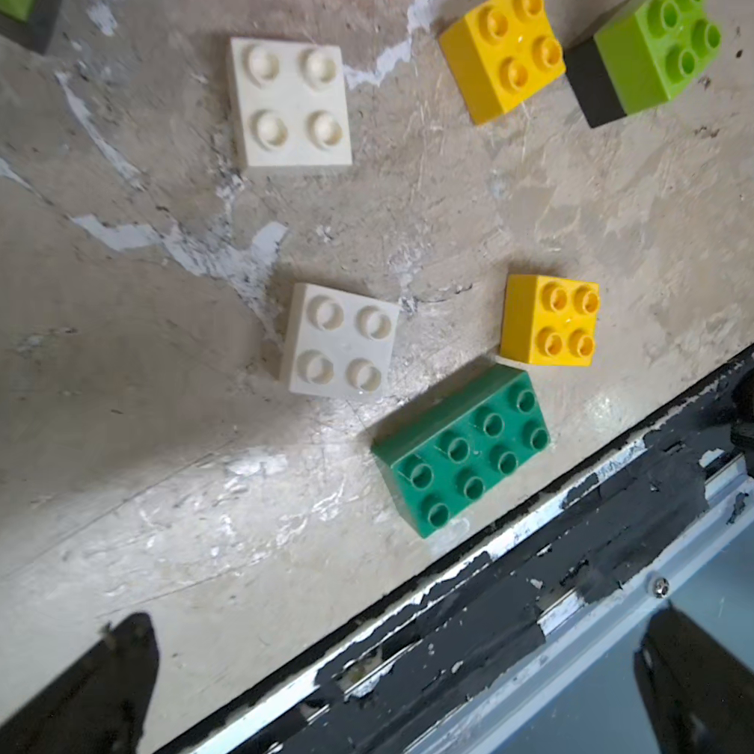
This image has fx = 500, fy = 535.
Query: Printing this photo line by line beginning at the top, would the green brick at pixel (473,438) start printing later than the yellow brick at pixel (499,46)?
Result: Yes.
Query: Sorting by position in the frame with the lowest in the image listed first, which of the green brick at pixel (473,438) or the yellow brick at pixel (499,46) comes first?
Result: The green brick.
